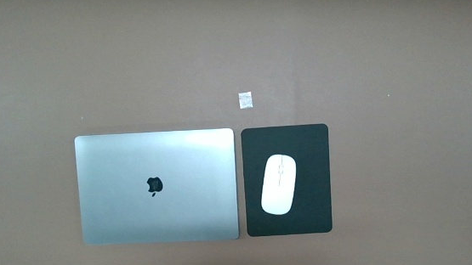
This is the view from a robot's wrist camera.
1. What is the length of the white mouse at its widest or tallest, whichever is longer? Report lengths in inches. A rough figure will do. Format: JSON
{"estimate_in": 5}
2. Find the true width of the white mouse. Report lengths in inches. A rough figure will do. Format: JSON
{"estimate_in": 2}
